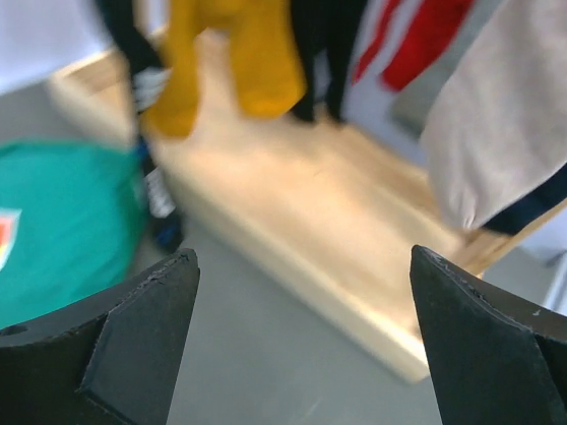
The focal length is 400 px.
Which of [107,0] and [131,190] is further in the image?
[131,190]

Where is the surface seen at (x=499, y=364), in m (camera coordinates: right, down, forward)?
(0.044, 0.031, 0.079)

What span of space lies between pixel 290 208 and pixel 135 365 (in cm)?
41.6

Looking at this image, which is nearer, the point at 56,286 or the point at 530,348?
the point at 530,348

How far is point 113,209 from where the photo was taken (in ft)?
1.207

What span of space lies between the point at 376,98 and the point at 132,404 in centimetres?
57.9

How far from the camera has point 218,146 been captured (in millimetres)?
548

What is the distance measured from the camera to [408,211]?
1.792ft

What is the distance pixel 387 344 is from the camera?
398 millimetres

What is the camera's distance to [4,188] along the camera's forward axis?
34.8cm

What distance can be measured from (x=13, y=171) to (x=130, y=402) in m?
0.341

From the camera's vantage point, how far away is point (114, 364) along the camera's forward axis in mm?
87

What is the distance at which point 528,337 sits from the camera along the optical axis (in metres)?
0.069

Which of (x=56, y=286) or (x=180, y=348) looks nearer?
(x=180, y=348)

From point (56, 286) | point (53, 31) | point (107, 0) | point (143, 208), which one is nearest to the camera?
point (107, 0)

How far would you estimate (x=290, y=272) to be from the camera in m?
0.430

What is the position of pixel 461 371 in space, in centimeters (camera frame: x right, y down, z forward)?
(4.5, 4.0, 9.9)

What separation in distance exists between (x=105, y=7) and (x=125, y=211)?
17.8 cm

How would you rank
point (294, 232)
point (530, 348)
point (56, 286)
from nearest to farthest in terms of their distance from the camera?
point (530, 348)
point (56, 286)
point (294, 232)

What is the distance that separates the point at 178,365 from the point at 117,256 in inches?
10.20

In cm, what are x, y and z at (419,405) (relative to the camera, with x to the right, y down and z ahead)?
(13.9, 19.8, 40.2)

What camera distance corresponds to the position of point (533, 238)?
589 millimetres

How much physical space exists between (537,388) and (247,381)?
0.356m
